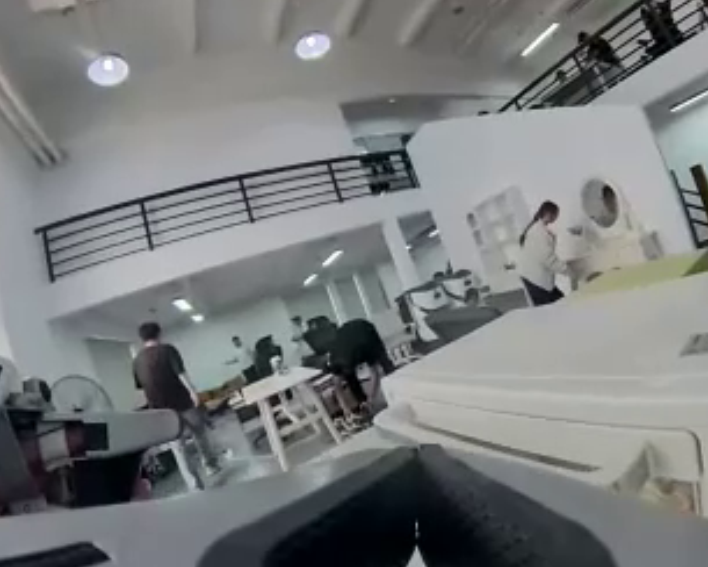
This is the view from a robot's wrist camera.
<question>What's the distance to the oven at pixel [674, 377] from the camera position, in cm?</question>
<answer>13.1 centimetres</answer>
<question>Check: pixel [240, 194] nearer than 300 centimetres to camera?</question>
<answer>no</answer>
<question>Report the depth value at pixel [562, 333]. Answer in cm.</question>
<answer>29.5 centimetres</answer>
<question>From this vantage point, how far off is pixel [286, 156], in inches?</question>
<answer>212.6 inches</answer>
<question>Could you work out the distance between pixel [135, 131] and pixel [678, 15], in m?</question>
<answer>7.830 metres</answer>
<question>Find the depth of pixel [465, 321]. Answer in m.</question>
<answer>1.037 metres</answer>
